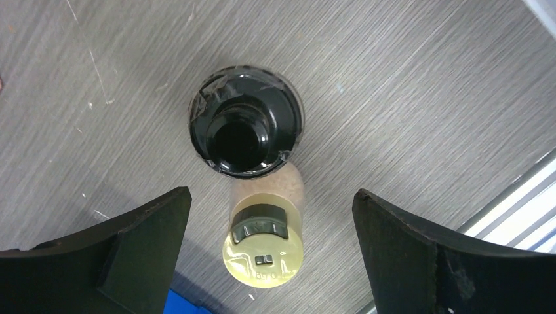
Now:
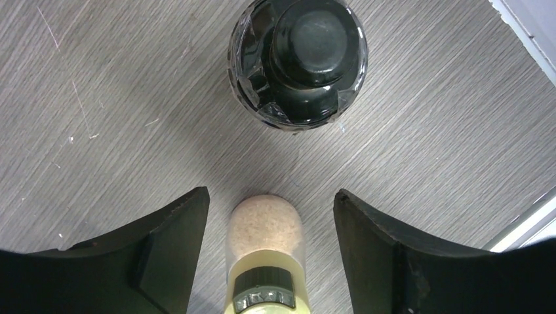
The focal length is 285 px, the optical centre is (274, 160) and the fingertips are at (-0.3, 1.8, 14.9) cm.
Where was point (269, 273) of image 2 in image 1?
[265, 209]
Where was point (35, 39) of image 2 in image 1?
[56, 12]
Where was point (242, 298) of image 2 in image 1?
[240, 229]
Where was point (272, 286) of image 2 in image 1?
[266, 217]
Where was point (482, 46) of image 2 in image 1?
[480, 2]
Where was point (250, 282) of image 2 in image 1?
[246, 214]
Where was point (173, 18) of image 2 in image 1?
out of view
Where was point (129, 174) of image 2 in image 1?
[142, 137]
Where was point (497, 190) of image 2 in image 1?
[498, 150]
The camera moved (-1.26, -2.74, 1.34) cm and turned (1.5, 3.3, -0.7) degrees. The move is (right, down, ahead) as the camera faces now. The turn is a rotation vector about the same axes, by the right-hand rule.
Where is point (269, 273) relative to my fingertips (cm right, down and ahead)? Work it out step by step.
Match in image 1: (265, 209)
Lens distortion: small
Without the rotation = (265, 209) rotated by (-1.5, -3.3, 0.7) degrees = (248, 217)
Shift in y = 217 - 273 = -56 px
Pixels from centre = 217 - 160 = 57 px
Depth = (focal length * move down - pixels from centre * move ahead) / shift = (285 * (-2.74) - 57 * 1.34) / (-56) = (-780.9 - 76.38) / (-56) = -857.28 / (-56) = 15.3 cm
Right of the camera = (x - centre x) * depth / focal length = (269 - 274) * 15.3 / 285 = -0.3 cm
Down from the camera = (y - centre y) * depth / focal length = (273 - 160) * 15.3 / 285 = 6.1 cm
From the fingertips = (right, down, depth) - fingertips = (-0.3, 6.1, 15.3) - (-0.3, 1.8, 14.9) = (0.0, 4.3, 0.4) cm
Between the fingers? no
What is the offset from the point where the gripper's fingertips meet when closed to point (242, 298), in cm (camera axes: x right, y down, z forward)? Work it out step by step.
Match in image 1: (240, 229)
Lens distortion: small
Without the rotation = (240, 229) rotated by (-1.5, -3.3, 0.7) degrees = (222, 237)
Shift in y = 237 - 298 = -61 px
Pixels from centre = 237 - 160 = 77 px
Depth = (focal length * move down - pixels from centre * move ahead) / shift = (285 * (-2.74) - 77 * 1.34) / (-61) = (-780.9 - 103.18) / (-61) = -884.08 / (-61) = 14.5 cm
Right of the camera = (x - centre x) * depth / focal length = (242 - 274) * 14.5 / 285 = -1.6 cm
Down from the camera = (y - centre y) * depth / focal length = (298 - 160) * 14.5 / 285 = 7.0 cm
From the fingertips = (right, down, depth) - fingertips = (-1.6, 7.0, 14.5) - (-0.3, 1.8, 14.9) = (-1.3, 5.2, -0.4) cm
Between the fingers? no
